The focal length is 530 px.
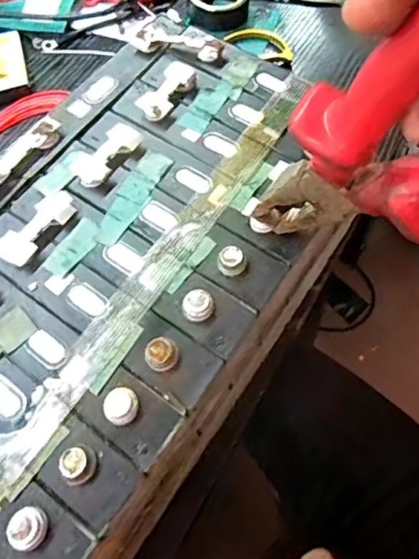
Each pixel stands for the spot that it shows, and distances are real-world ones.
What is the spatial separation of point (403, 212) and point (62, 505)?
18.0cm

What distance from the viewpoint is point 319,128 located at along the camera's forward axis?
18.4 centimetres

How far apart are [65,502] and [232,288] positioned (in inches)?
4.53

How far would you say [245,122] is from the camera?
306mm

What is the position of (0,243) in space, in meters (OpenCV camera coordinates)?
(-0.107, -0.020, 0.279)

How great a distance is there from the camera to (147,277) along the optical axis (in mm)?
273

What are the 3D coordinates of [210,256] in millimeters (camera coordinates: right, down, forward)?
(1, -13, 275)

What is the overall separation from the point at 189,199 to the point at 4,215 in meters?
0.101

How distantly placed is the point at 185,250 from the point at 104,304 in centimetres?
4.8

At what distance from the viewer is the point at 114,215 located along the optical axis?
0.947 feet

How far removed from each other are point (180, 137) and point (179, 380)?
5.47 inches

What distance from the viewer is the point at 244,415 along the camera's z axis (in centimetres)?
34.2

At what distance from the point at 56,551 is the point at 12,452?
1.70 inches

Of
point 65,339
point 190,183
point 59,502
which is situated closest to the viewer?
point 59,502

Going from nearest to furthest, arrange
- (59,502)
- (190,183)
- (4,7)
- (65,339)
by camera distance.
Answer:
(59,502), (65,339), (190,183), (4,7)

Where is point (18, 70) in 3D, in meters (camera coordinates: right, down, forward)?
(-0.166, -0.182, 0.451)

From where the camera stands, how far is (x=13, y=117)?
442 millimetres

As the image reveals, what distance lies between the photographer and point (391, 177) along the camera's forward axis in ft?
0.645

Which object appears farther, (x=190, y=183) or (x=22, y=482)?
(x=190, y=183)

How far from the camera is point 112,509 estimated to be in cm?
23.4

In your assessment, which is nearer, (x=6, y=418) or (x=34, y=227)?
(x=6, y=418)

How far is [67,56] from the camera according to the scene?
18.94 inches
